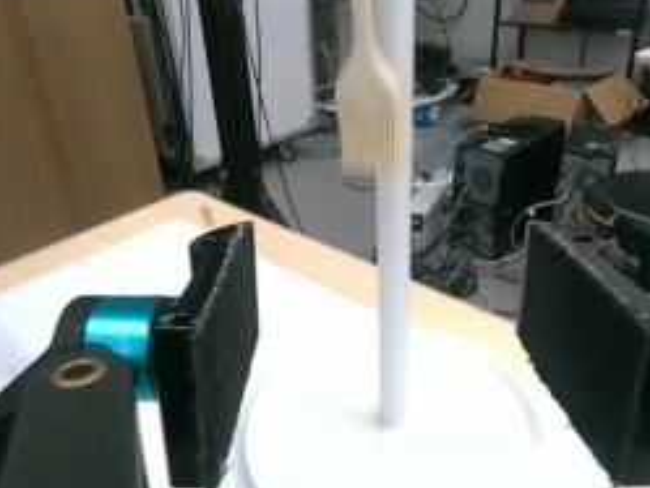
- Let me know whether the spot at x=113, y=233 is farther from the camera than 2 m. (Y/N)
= N
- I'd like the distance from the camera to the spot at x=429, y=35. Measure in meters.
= 3.40
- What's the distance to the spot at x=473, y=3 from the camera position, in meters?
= 3.13
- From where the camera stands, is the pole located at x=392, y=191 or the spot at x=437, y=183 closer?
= pole located at x=392, y=191
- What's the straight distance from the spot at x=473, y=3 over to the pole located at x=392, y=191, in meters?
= 3.23
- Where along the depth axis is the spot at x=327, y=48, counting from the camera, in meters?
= 3.05
